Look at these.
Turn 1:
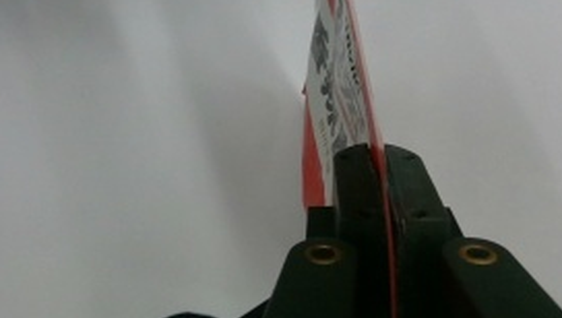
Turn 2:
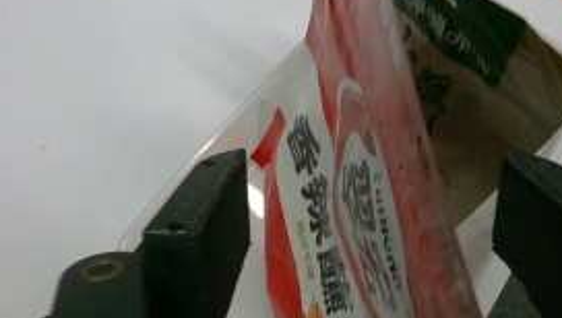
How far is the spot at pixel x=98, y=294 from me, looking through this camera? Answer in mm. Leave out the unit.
65
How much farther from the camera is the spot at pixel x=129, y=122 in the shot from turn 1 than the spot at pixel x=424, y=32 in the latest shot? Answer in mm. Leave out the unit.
131
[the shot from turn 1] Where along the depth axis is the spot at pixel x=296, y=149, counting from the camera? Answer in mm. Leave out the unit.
307
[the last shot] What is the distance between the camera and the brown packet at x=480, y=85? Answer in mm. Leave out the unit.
174
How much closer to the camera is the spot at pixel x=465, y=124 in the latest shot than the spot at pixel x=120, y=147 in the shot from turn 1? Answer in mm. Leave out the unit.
113
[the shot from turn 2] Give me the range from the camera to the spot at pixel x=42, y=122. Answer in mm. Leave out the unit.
305
